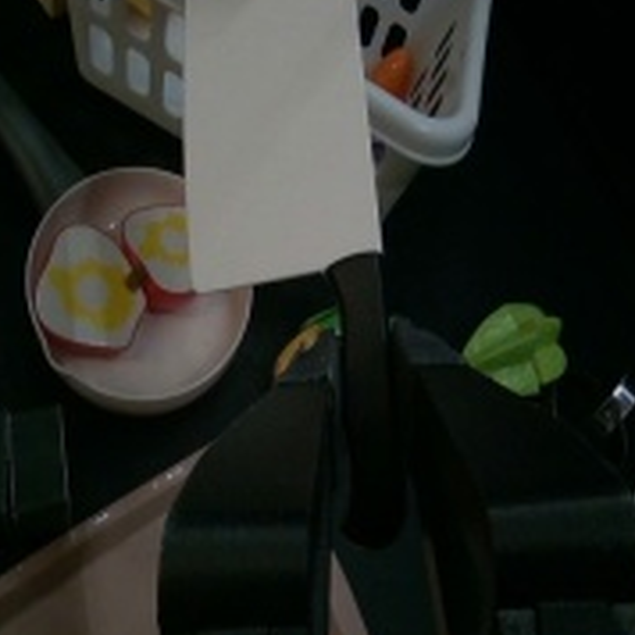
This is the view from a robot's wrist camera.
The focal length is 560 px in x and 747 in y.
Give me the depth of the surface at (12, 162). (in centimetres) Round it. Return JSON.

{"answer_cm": 32}

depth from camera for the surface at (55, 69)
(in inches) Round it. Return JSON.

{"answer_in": 15}

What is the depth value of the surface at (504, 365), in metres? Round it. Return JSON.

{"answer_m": 0.36}

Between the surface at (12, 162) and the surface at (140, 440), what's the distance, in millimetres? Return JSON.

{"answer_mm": 145}

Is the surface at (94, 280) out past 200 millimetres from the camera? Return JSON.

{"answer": true}

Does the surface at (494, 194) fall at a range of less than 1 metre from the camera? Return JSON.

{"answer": true}

